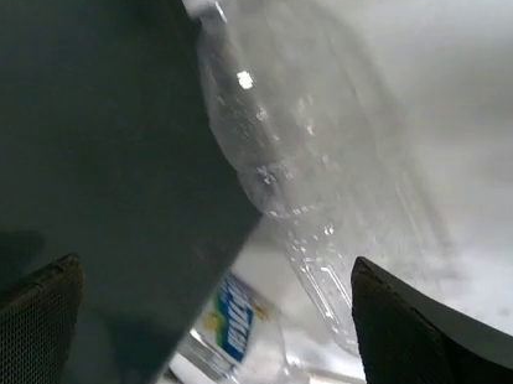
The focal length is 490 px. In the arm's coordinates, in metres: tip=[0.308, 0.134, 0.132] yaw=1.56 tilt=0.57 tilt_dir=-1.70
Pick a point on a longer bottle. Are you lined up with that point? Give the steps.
Longer bottle: at (290, 123)
Going straight down, the gripper lands at: (366, 87)
Offset right in the image ≈ -0.036 m
Offset up in the image ≈ -0.034 m
Image right, in the arm's axes = (cos(yaw), sin(yaw)) = (cos(1.56), sin(1.56)) = (0.011, 1.000)
Image up, in the arm's axes = (-sin(yaw), cos(yaw)) = (-1.000, 0.011)
Move = offset right · image right + offset up · image up = -0.036 · (0.011, 1.000) + (-0.034) · (-1.000, 0.011) = (0.034, -0.036) m
New position = tip + move = (0.308, 0.134) + (0.034, -0.036) = (0.342, 0.098) m
Length of the move = √(0.034² + (-0.036)²) = 0.050 m
Lined up (within 0.02 m)? 0.050 ≥ 0.02, so no
